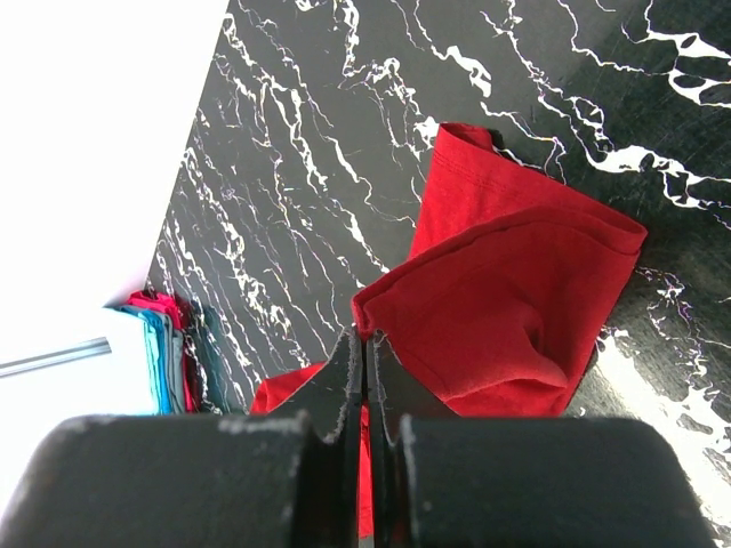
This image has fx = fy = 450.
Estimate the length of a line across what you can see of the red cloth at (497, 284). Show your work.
True size ≈ 15.5 cm
Edges: (414, 242), (596, 335)
Size in pixels = sqrt((596 - 414)^2 + (335 - 242)^2) = 204 px
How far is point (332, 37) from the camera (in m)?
0.419
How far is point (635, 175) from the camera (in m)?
0.258
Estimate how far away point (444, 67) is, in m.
0.338
